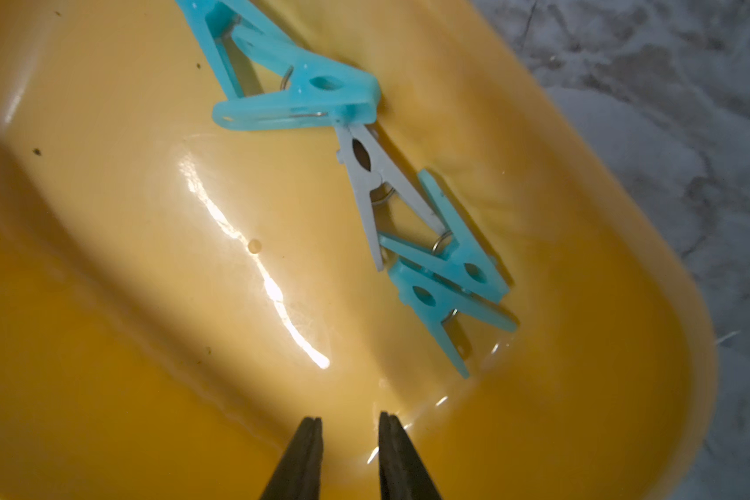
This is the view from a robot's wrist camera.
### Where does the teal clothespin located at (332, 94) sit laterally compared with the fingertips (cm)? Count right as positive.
-0.7

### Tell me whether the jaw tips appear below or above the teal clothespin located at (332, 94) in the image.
below

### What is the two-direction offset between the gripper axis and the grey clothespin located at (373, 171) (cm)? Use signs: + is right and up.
[0.7, 6.7]

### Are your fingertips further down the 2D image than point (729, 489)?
no

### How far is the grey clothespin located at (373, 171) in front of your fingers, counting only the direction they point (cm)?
4.9

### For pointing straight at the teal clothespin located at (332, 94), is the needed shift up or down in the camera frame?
up

